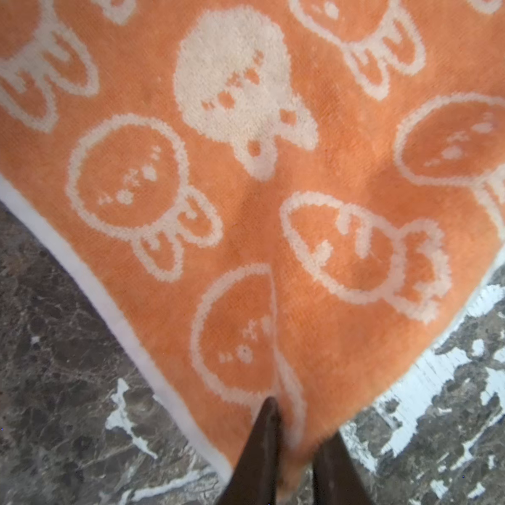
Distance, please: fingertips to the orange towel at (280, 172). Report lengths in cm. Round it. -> 9 cm
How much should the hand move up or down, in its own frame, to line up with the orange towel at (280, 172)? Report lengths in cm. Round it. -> 6 cm up
